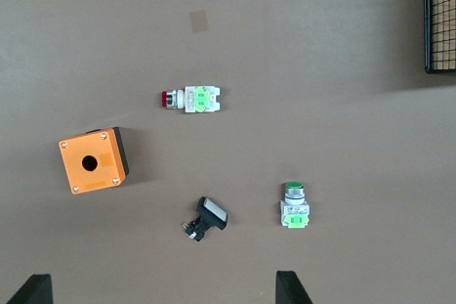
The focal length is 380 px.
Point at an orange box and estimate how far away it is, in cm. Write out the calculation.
Pixel: (93, 155)
Edge pixels: (88, 133), (101, 188)
Span in the image = √((101 - 88)² + (188 - 133)²) = 57 px
Real span ≈ 7.8 cm
Distance = focal length · real span / span in the image = 380 · 7.8 / 57 = 52.0 cm
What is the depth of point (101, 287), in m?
0.61
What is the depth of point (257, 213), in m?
0.58
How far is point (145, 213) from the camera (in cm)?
59.0
